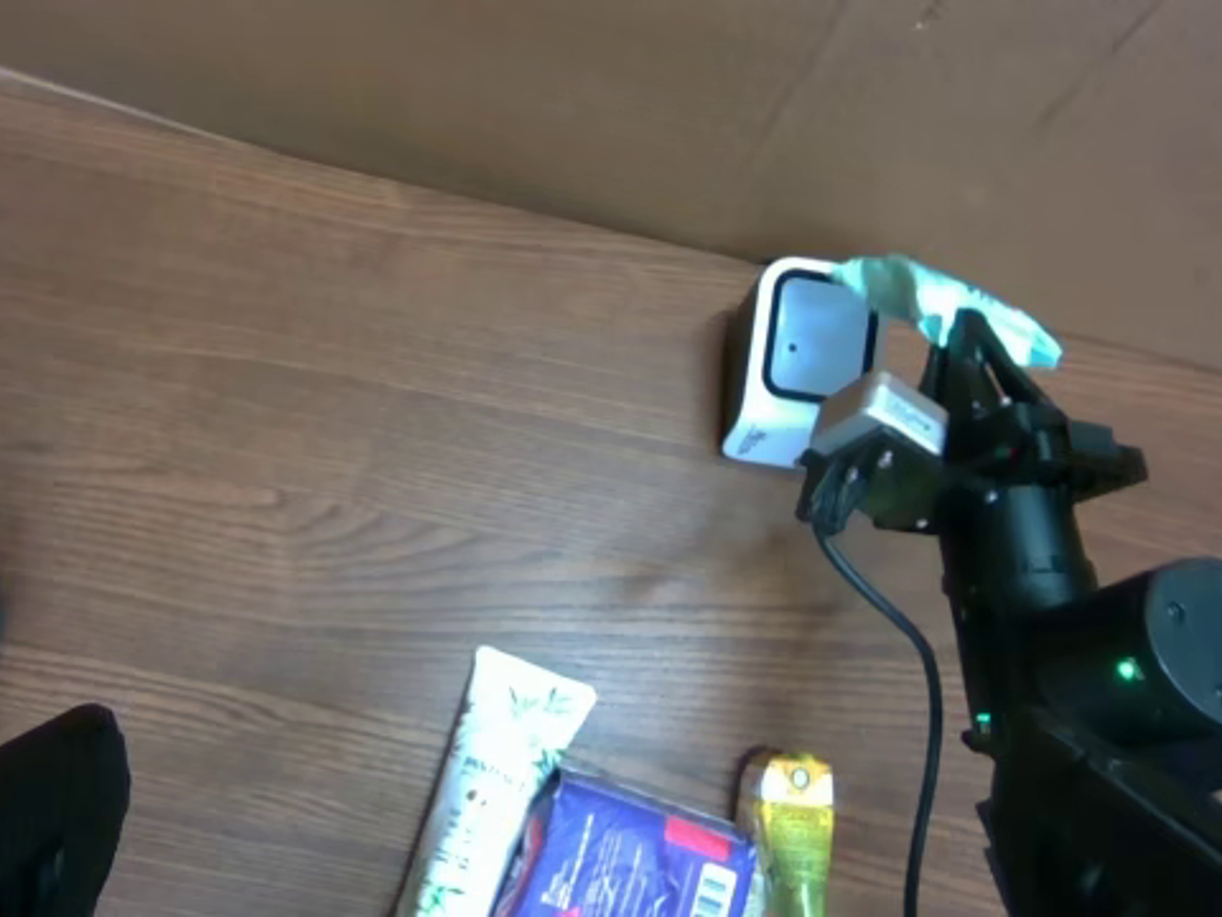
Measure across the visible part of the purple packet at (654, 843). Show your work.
Physical size ≈ 12.5 cm
Edges: (523, 843), (749, 843)
Apparent size = 749 − 523 = 226 px
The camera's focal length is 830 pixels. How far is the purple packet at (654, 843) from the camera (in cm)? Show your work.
Depth = focal length × physical size ÷ apparent size = 830 × 12.5 ÷ 226 = 45.9 cm
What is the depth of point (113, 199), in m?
0.590
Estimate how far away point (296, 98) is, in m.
0.597
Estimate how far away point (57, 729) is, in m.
0.085
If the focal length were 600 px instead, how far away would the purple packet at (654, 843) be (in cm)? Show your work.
Depth = focal length × physical size ÷ apparent size = 600 × 12.5 ÷ 226 = 33.2 cm
